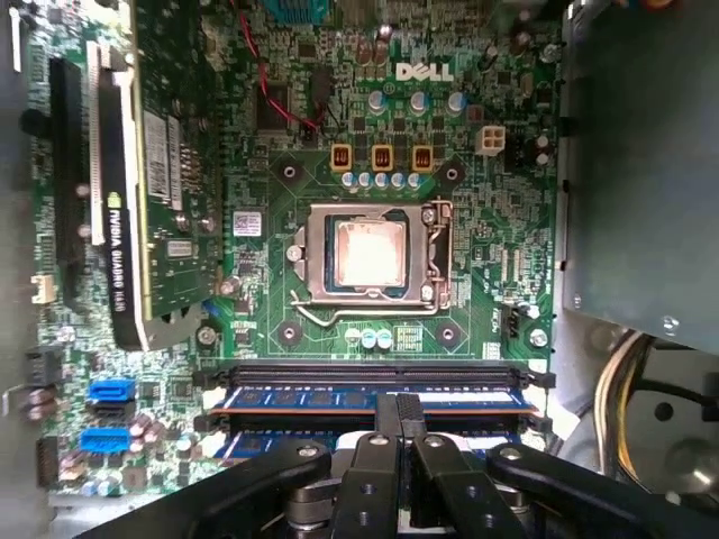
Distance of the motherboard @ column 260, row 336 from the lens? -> ~210 millimeters
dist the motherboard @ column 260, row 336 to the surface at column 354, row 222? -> ~70 millimeters
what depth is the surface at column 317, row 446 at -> ~112 millimeters
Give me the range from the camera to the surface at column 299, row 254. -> ~205 millimeters
